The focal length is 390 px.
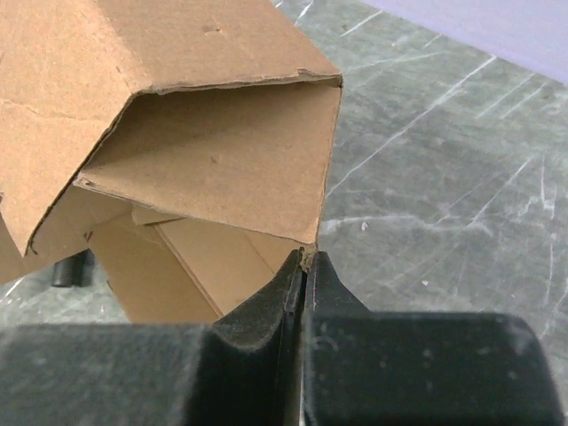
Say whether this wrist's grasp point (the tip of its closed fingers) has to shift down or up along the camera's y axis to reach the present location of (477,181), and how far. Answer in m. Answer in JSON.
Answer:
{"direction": "up", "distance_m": 0.049}

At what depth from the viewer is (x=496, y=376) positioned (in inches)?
1.13

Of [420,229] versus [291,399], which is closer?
[291,399]

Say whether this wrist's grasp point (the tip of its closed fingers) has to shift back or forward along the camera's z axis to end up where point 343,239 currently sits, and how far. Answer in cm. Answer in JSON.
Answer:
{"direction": "forward", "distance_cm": 21.6}

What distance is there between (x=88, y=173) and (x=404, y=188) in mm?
327

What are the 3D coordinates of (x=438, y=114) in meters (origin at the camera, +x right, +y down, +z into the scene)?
(0.166, -0.105, 0.396)

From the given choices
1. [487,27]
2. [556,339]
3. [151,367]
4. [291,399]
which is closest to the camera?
[151,367]

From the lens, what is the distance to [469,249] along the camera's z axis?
1.109 ft

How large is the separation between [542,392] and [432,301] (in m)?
0.326

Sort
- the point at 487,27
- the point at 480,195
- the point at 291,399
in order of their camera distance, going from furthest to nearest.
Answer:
the point at 487,27 > the point at 480,195 > the point at 291,399

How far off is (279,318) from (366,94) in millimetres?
387

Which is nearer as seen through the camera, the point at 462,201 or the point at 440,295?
the point at 440,295

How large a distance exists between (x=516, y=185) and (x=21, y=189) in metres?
0.384

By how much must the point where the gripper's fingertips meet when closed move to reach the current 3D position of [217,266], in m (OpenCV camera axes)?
(-0.071, 0.032, 0.221)

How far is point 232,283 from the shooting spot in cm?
36.3

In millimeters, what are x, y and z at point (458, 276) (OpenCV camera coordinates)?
(157, 57, 331)

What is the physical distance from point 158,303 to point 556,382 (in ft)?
1.117

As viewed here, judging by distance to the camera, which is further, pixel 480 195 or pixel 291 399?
pixel 480 195

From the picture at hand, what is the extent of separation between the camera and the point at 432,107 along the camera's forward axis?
0.401 m

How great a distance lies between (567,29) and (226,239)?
391 millimetres

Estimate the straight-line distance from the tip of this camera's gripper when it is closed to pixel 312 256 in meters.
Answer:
0.019

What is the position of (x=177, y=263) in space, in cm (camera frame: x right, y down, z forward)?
(-9.8, 4.7, 37.3)

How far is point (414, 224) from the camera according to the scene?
0.357 m

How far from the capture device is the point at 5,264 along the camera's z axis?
246 millimetres

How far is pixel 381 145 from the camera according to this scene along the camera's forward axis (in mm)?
396

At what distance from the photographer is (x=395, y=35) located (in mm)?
448

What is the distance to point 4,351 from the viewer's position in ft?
0.114
